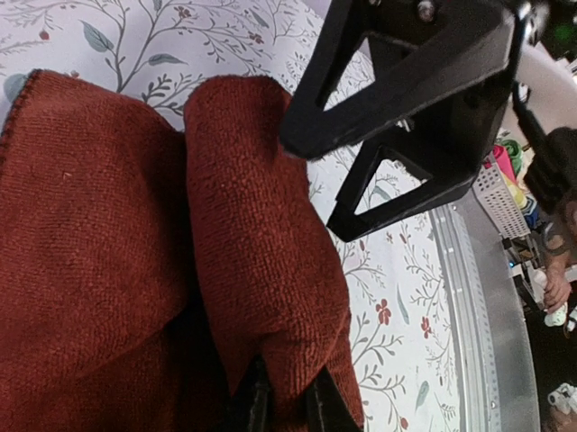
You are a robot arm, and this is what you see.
image from the wrist: is it up or down to get on the towel located at (169,256)
Up.
Tell me if the towel located at (169,256) is further right than the fingers. Answer yes or no.
No.
i need the depth for the towel located at (169,256)
Roughly is fine. Write numbers in words.
Nine centimetres.
